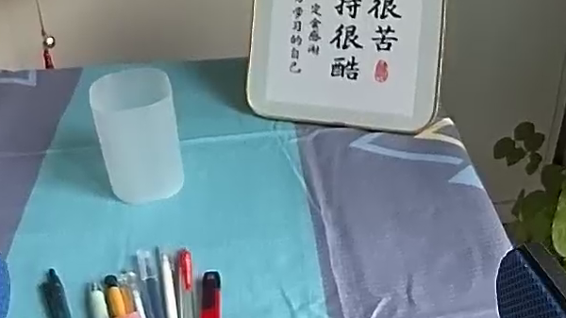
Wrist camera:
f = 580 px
From the image, the width of the frosted cup is estimated at 65 millimeters.
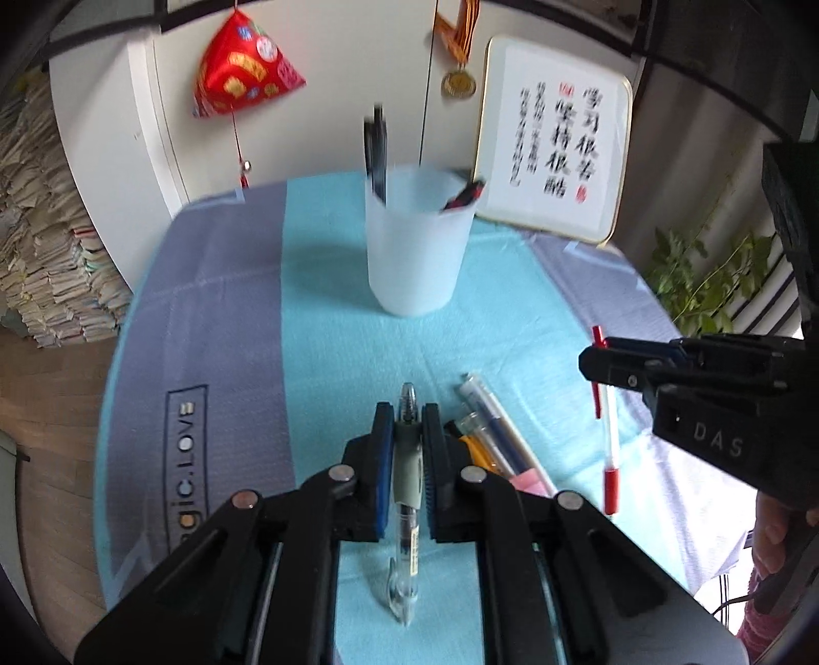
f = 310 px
From the image, the width of the frosted pen cup is estimated at 70 millimeters.
